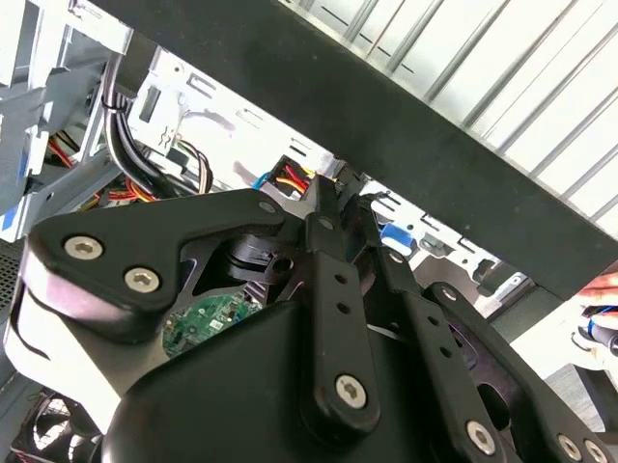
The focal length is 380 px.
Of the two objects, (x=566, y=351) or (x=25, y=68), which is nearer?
(x=25, y=68)

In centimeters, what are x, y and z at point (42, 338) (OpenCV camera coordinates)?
(-5.1, 2.1, 7.3)

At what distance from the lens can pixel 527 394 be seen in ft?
0.29

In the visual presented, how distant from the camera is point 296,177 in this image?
0.19m

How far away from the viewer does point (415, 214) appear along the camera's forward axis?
6.79 inches

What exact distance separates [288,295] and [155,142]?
222 millimetres

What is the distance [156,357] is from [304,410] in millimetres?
29

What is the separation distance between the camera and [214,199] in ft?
0.34

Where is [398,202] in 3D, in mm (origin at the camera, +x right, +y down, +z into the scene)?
(40, -12, 170)

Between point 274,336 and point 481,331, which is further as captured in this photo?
point 481,331

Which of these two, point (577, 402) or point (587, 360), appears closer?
point (587, 360)

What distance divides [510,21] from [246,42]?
0.24 meters

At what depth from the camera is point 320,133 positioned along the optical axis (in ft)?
0.50

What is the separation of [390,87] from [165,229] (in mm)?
100

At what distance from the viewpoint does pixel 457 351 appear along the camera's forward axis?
8.5 cm

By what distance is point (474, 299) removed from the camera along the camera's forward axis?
8.03 inches

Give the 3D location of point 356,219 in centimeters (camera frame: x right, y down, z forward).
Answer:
(1.9, -0.4, 14.8)

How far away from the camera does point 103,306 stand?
65mm

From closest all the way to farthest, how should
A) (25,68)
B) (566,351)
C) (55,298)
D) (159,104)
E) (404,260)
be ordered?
(55,298), (404,260), (25,68), (159,104), (566,351)

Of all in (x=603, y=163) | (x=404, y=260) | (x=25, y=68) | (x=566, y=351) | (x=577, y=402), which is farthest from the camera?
(x=577, y=402)

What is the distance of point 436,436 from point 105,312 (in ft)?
0.20

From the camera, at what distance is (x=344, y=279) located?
0.09 meters

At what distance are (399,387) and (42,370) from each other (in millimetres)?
75
